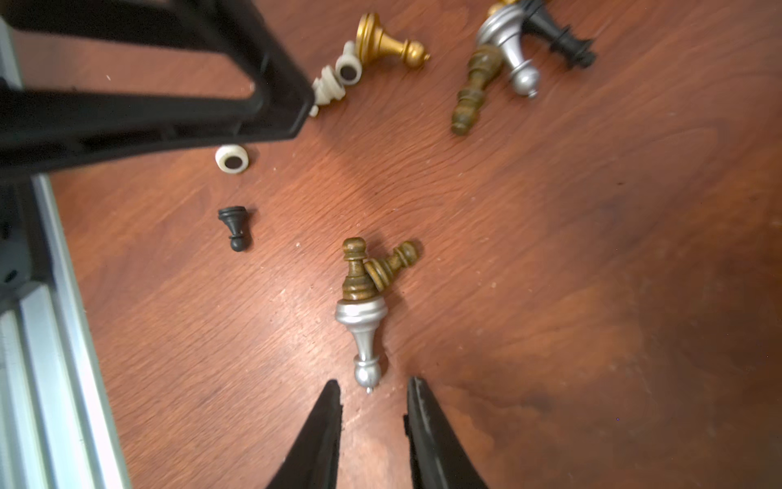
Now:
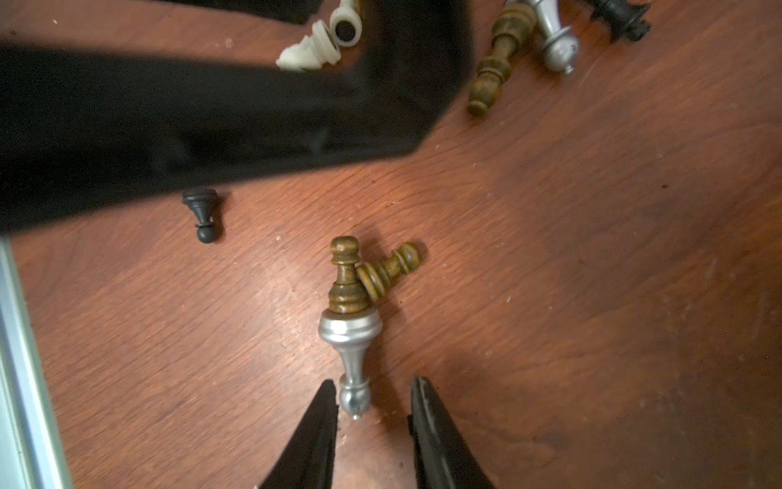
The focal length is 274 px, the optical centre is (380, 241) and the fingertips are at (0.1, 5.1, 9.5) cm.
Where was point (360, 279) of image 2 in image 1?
[368, 272]
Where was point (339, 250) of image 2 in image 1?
[349, 248]
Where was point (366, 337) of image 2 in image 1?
[375, 318]
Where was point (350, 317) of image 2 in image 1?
[360, 302]
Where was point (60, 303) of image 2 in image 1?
[114, 310]
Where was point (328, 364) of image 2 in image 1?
[343, 349]
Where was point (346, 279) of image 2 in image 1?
[356, 272]
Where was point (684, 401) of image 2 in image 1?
[648, 363]
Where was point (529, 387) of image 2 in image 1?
[515, 358]
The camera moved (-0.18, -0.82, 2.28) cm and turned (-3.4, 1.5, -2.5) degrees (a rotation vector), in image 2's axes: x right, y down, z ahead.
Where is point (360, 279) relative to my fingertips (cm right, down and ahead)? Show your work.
In image 1: (368, 272)
Lens distortion: small
Corrected for the turn = (368, 272) rotated by (3.4, -1.5, 2.5) degrees = (360, 255)
Shift in y = 255 - 279 = -24 px
Pixels from centre = 255 - 241 = 14 px
Depth = (focal length × move down - pixels from centre × move ahead) / shift = (274 × (-0.82) - 14 × 2.28) / (-24) = (-224.68 - 31.92) / (-24) = -256.6 / (-24) = 10.7 cm
Right of the camera = (x - centre x) × depth / focal length = (360 - 380) × 10.7 / 274 = -0.8 cm
Down from the camera = (y - centre y) × depth / focal length = (279 - 241) × 10.7 / 274 = 1.5 cm
Offset = (right, down, depth) - fingertips = (-0.8, 1.5, 10.7) - (0.1, 5.1, 9.5) = (-0.9, -3.6, 1.2) cm
Between the fingers? no
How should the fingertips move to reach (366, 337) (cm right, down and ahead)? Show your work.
In image 1: (375, 318)
Lens distortion: small
Corrected for the turn = (375, 318) rotated by (3.4, -1.5, 2.5) degrees = (365, 300)
Shift in y = 300 - 337 = -37 px
Pixels from centre = 300 - 241 = 59 px
Depth = (focal length × move down - pixels from centre × move ahead) / shift = (274 × (-0.82) - 59 × 2.28) / (-37) = (-224.68 - 134.52) / (-37) = -359.2 / (-37) = 9.7 cm
Right of the camera ≈ -0.5 cm
Down from the camera ≈ 3.2 cm
Offset = (right, down, depth) - fingertips = (-0.5, 3.2, 9.7) - (0.1, 5.1, 9.5) = (-0.6, -1.9, 0.2) cm
Between the fingers? maybe
